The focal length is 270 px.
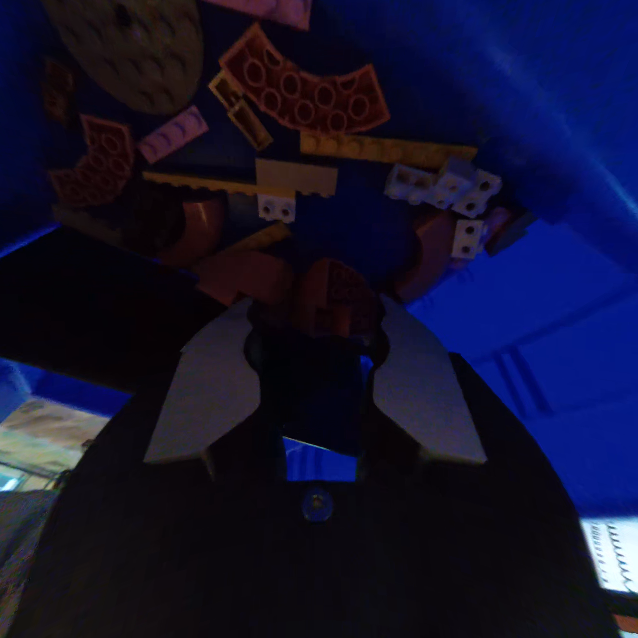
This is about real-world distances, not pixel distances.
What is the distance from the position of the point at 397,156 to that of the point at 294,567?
11.8cm

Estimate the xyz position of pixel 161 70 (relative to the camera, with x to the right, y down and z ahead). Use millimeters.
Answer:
(-52, -83, 89)

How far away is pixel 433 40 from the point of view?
0.246 feet

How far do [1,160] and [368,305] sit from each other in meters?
0.155

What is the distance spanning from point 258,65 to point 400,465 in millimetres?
123

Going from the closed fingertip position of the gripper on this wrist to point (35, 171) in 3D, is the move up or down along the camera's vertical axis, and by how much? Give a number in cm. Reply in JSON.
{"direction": "up", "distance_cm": 5.0}

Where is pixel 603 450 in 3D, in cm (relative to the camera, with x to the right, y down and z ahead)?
(7.7, 3.5, 7.2)

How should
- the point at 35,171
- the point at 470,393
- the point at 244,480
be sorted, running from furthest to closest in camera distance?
the point at 35,171
the point at 470,393
the point at 244,480

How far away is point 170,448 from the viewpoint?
6.2 centimetres

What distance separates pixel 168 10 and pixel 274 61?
0.033 m

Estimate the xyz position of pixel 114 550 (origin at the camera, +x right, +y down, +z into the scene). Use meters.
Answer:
(-0.035, 0.040, 0.046)

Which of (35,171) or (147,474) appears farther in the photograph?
(35,171)

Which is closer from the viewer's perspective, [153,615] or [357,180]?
[153,615]

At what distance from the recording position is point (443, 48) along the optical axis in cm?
7.5

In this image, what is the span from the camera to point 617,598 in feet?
2.572

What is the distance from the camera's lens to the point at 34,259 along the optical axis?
119 millimetres

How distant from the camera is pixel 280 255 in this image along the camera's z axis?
0.138 meters

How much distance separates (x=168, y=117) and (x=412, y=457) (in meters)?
0.140

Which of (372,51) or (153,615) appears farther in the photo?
(372,51)

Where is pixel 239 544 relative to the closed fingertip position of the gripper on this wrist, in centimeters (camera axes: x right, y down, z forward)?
(-1.2, 4.8, -9.9)

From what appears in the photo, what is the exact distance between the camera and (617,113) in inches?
1.11

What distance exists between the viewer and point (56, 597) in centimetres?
4.2

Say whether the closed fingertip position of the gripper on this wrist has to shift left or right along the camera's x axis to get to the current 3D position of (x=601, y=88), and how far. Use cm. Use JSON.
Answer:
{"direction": "right", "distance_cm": 3.0}

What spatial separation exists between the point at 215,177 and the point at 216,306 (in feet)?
0.214

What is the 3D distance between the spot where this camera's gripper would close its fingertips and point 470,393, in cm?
8.6

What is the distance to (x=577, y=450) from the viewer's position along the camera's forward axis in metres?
0.076

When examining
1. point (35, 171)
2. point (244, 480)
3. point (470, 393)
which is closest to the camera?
point (244, 480)
